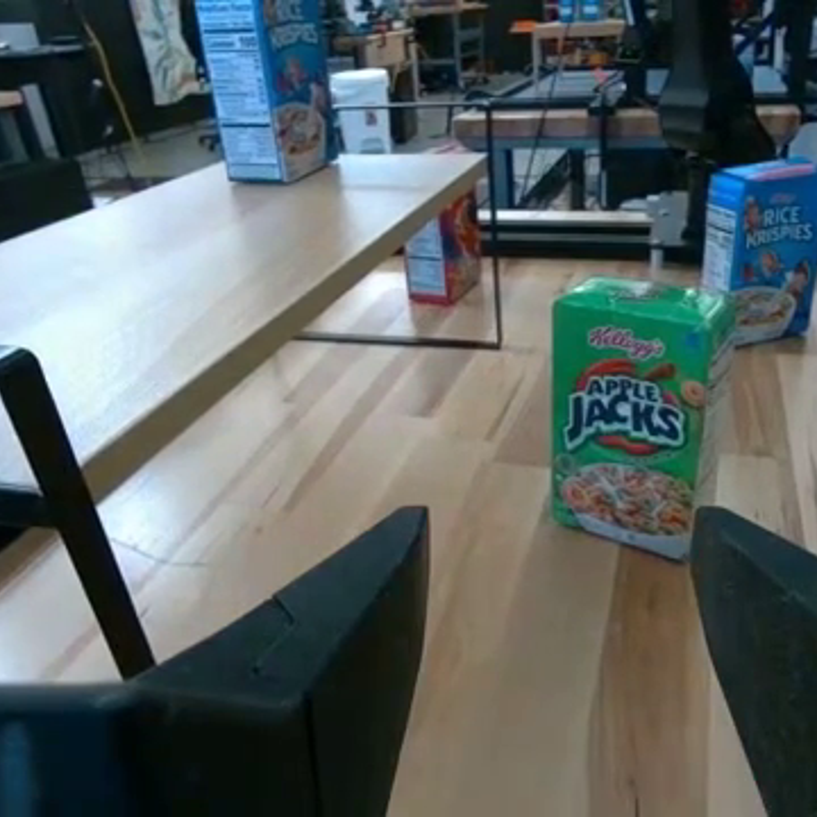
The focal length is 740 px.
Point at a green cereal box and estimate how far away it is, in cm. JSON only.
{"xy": [643, 332], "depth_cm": 30.5}
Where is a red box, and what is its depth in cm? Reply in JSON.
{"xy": [441, 250], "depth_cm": 63.9}
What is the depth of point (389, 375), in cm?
54.3
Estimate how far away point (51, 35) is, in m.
4.273
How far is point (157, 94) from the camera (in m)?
4.956
